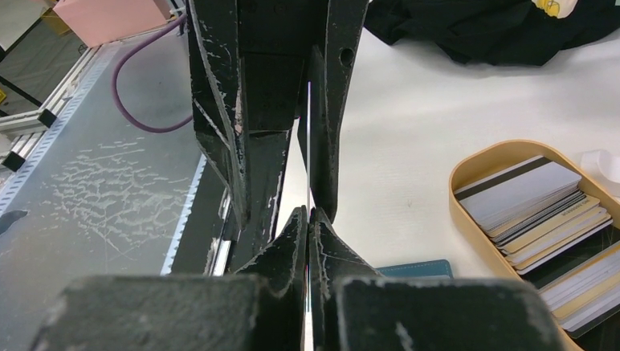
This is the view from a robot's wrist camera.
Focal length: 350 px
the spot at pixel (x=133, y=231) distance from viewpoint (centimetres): 43.8
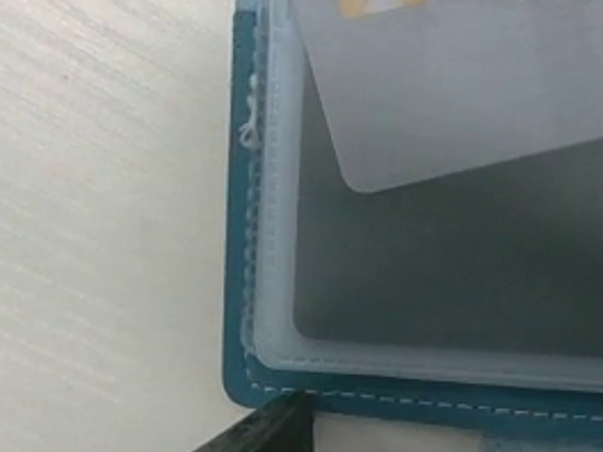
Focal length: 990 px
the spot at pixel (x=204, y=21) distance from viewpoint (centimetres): 14.1
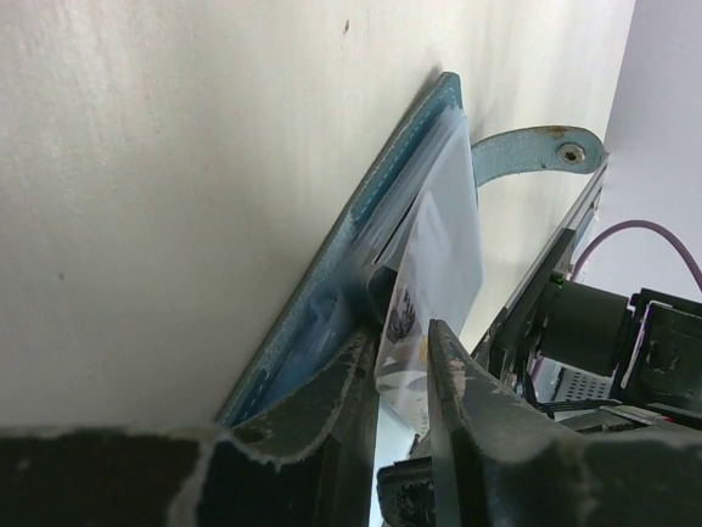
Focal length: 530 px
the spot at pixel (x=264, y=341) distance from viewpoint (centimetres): 11.6
